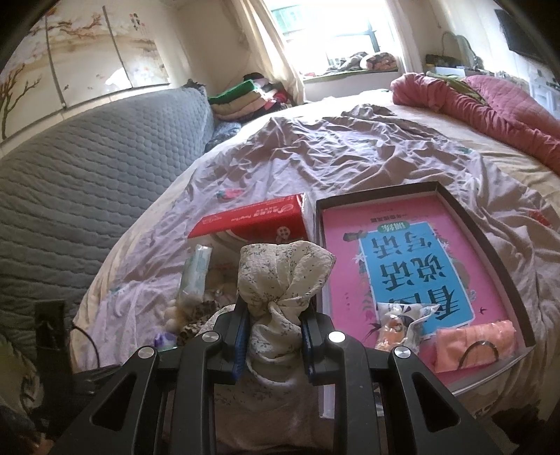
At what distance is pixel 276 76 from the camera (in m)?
2.007

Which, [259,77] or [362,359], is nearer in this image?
[362,359]

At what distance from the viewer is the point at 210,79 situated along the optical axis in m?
2.070

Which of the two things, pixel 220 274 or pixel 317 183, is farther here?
pixel 317 183

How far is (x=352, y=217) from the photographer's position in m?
0.313

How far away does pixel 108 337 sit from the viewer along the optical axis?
279 millimetres

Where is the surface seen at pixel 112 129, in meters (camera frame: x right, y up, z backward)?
(-0.691, 0.468, -0.629)

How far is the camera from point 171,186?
2.785 feet

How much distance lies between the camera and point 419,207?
0.922 ft

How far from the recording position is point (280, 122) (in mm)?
739

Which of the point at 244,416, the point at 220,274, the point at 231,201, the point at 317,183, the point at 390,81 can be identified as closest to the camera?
the point at 244,416

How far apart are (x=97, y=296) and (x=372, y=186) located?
655 millimetres

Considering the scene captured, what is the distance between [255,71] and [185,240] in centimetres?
258.5

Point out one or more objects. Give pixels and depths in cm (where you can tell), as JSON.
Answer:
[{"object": "grey padded headboard", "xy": [88, 167]}, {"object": "red box", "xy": [252, 219], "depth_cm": 26.9}, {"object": "small wrapped packet", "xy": [399, 323], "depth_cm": 15.5}, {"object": "black tray", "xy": [506, 282]}, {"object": "orange cloth", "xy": [473, 344]}, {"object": "red quilt", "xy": [489, 100]}]

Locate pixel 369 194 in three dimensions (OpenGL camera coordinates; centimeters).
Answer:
(14.7, 7.1, -31.4)

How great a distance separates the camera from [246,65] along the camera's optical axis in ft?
6.507

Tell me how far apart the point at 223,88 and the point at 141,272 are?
2645 millimetres

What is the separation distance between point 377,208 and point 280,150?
402 millimetres
